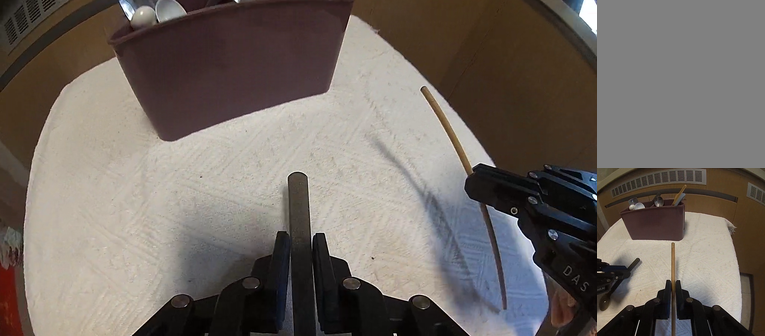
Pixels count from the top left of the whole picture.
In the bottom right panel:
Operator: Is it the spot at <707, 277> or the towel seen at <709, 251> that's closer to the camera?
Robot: the spot at <707, 277>
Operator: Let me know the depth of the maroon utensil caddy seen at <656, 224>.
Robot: around 22.0 centimeters
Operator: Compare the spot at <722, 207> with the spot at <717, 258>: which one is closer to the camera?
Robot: the spot at <717, 258>
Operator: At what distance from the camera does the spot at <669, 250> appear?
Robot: around 22.8 centimeters
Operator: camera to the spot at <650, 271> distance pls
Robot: around 18.5 centimeters
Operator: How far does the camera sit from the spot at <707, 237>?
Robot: around 26.3 centimeters
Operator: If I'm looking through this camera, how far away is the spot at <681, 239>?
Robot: around 25.5 centimeters
